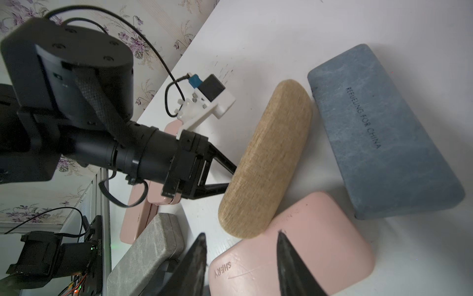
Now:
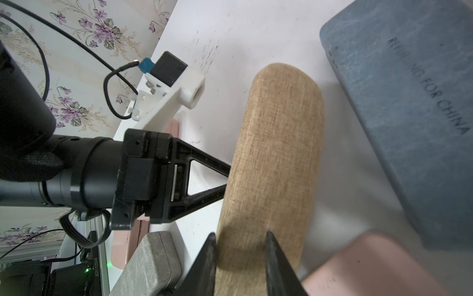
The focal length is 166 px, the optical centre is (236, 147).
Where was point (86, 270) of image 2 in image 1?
[91, 248]
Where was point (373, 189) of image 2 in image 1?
[333, 184]
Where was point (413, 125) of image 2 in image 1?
[353, 141]
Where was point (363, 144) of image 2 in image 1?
[330, 154]
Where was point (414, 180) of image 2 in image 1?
[351, 174]
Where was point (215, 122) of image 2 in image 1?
[225, 129]
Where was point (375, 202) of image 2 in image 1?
[334, 193]
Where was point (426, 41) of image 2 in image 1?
[365, 92]
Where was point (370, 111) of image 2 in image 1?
[332, 131]
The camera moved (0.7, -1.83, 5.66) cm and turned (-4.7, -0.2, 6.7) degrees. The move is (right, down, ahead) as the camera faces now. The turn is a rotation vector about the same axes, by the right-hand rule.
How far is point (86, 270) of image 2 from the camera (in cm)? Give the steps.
Match in image 1: (91, 248)
Lens distortion: small, but non-square pixels can throw off triangulation
Depth by eye ≈ 36.3 cm
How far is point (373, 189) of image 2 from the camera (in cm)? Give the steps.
Match in image 1: (333, 184)
Lens distortion: small
Without the rotation = (333, 184) rotated by (4.7, 0.2, -6.7) degrees = (335, 159)
Parallax in x = 335 - 373 = -38 px
Pixels from centre = 335 - 236 = 99 px
Depth = (focal length * move right - pixels from centre * move ahead) / parallax = (166 * 0.7 - 99 * 5.66) / (-38) = (116.2 - 560.34) / (-38) = -444.14 / (-38) = 11.7 cm
